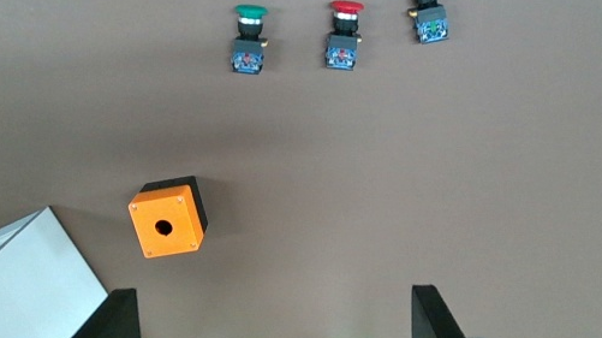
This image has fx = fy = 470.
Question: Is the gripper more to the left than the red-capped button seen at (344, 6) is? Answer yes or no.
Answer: Yes.

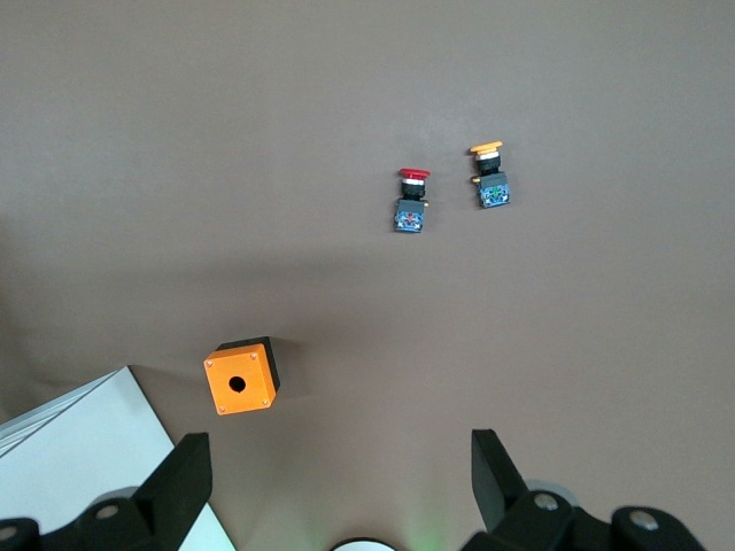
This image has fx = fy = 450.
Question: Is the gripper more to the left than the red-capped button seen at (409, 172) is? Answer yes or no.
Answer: Yes.

